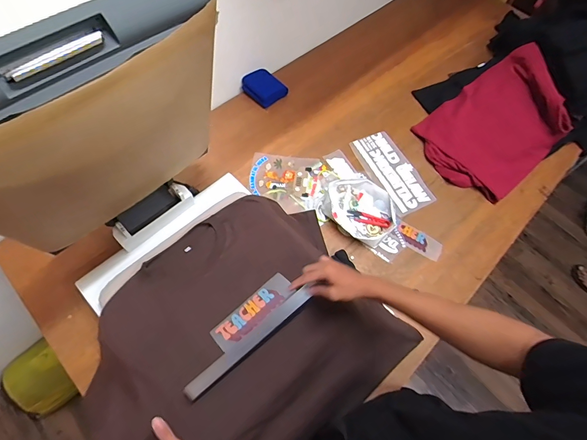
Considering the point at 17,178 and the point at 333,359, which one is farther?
the point at 333,359

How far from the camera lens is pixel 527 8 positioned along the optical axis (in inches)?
54.50

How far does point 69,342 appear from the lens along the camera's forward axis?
71.9 cm

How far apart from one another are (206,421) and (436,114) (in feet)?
3.43

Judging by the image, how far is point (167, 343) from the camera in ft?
2.18

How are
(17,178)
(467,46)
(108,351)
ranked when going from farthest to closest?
1. (467,46)
2. (108,351)
3. (17,178)

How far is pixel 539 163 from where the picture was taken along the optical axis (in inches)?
41.75

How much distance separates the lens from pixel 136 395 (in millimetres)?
631

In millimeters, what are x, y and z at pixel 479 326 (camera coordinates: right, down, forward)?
(278, 160, 508)

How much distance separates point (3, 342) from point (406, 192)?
5.582 feet

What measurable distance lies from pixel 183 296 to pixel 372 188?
55.2cm

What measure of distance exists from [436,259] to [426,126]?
17.41 inches

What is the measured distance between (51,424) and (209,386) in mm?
1123

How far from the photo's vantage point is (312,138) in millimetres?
1030

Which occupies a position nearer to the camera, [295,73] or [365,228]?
[365,228]

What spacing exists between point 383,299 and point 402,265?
331 millimetres

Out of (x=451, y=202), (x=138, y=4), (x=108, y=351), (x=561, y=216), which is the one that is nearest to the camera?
(x=138, y=4)

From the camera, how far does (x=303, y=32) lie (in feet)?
3.72

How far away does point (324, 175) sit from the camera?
3.132 feet

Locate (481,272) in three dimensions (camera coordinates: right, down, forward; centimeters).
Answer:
(48.7, 13.6, 88.0)

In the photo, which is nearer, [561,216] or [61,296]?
[61,296]

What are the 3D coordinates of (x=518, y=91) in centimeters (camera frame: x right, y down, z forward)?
(70.0, -40.0, 105.0)

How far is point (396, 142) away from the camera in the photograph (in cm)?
104.6
